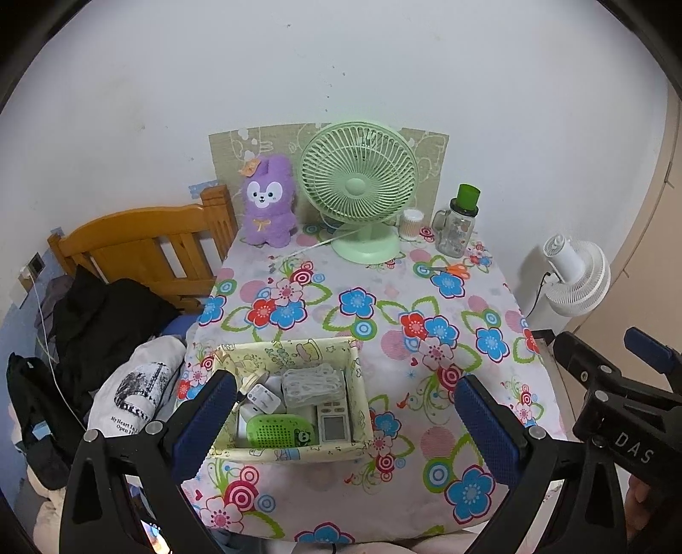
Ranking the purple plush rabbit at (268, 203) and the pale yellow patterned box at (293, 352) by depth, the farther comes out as the purple plush rabbit.
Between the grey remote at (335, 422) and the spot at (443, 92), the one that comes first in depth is the grey remote at (335, 422).
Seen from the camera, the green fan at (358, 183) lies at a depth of 41.3 cm.
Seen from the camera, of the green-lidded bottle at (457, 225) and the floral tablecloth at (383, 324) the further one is the green-lidded bottle.
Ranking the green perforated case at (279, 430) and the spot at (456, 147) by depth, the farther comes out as the spot at (456, 147).
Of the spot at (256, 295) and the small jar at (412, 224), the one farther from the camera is the small jar at (412, 224).
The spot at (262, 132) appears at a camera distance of 51.2 cm.
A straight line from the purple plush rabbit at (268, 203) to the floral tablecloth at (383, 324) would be 37.7 cm long.
